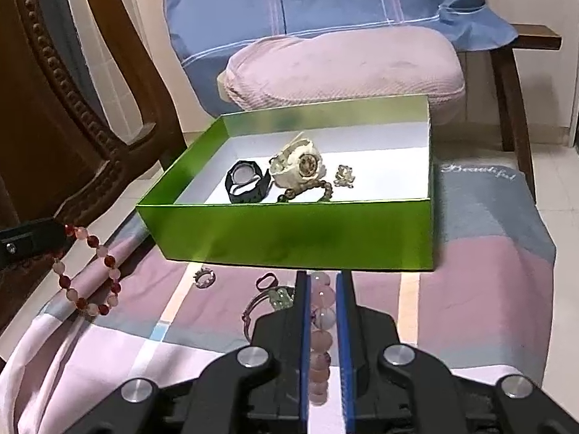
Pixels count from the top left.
right or left: where does the black watch have to go to get to the pink cushion @ [377, 62]? right
Consider the black watch. Is the green box @ [387, 232] to its right or its left in the image? right
Moving the black watch toward the pink cushion @ [377, 62]: up or down, as seen in the picture? up
